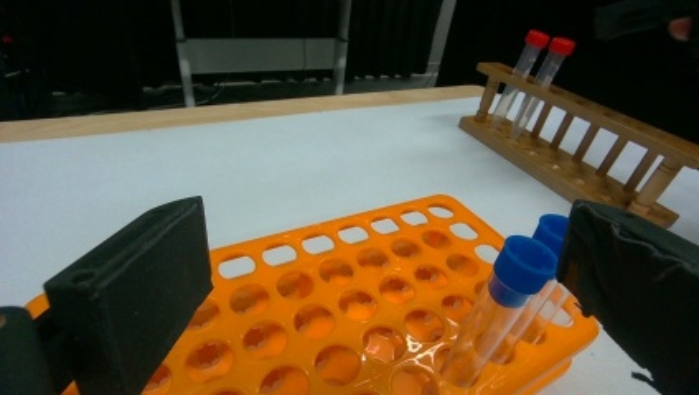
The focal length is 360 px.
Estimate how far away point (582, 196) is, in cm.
34.7
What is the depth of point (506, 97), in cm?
42.1
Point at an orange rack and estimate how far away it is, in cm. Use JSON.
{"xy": [330, 311], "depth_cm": 16.5}
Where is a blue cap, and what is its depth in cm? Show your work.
Pixel: (525, 262)
Edge pixels: (514, 291), (537, 241)
Apparent size = √((537 - 514)² + (291 - 241)²) = 55 px
Physical size ≈ 1.7 cm
Distance from the camera = focal length × physical size / apparent size = 360 × 1.7 / 55 = 11.1 cm
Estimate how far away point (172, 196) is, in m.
0.296
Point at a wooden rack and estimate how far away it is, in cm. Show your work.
Pixel: (579, 181)
Edge pixels: (480, 108), (667, 186)
Apparent size = √((667 - 480)² + (186 - 108)²) = 203 px
Physical size ≈ 21.5 cm
Distance from the camera = focal length × physical size / apparent size = 360 × 21.5 / 203 = 38.1 cm
